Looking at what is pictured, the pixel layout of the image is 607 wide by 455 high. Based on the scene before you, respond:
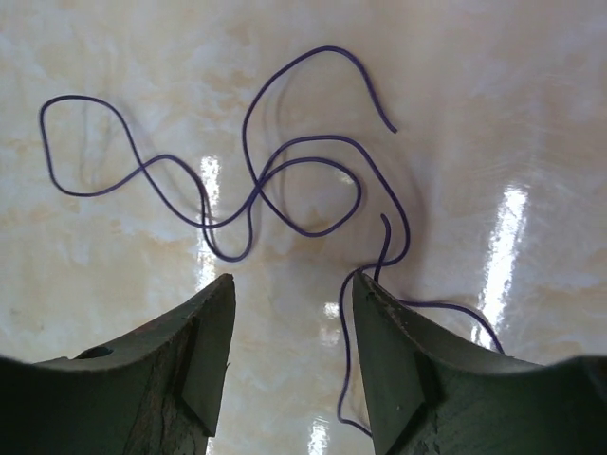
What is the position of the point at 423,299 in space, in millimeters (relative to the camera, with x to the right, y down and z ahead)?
(51, 29, 158)

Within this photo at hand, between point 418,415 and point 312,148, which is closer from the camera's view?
point 418,415

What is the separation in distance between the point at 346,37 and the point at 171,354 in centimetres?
13.3

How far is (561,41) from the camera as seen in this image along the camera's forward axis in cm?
12.9

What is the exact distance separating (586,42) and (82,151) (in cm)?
22.5

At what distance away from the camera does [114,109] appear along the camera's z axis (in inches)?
7.17

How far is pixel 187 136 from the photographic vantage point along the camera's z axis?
175 millimetres

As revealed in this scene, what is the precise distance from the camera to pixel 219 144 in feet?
0.561

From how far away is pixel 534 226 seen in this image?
14.1 centimetres

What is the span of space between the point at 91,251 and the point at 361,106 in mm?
162

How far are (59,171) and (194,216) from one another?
0.280 ft

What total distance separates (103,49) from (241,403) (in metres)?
0.190

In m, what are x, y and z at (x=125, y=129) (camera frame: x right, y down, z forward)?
(-0.088, -0.050, 0.183)

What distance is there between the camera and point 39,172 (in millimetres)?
203

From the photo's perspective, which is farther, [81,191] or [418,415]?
[81,191]

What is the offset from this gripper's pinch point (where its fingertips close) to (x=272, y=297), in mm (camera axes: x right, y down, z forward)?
(-11, 12, 28)

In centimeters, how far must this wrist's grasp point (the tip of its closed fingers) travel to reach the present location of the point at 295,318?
3.5

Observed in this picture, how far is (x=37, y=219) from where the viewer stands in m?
0.210

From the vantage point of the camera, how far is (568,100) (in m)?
0.131

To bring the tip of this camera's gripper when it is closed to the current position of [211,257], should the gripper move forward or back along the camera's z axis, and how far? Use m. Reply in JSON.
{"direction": "forward", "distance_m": 0.034}

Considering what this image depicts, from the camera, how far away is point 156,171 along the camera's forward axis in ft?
0.599

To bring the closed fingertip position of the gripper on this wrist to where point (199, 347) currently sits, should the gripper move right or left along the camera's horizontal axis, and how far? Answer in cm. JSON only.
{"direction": "left", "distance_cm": 2.3}

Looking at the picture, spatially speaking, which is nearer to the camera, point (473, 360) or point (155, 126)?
point (473, 360)

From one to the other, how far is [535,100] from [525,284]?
7.0 cm

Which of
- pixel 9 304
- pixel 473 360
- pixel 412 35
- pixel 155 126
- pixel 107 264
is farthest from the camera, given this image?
pixel 9 304

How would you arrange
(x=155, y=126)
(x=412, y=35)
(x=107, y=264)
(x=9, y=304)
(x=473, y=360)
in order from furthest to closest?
(x=9, y=304) > (x=107, y=264) > (x=155, y=126) > (x=412, y=35) > (x=473, y=360)

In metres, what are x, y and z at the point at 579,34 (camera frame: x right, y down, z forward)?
(0.095, -0.068, 0.127)
